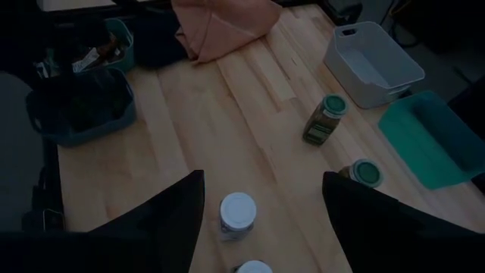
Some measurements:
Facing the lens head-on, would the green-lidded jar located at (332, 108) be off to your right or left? Left.
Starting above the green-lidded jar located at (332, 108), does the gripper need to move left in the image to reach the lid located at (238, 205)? Yes.
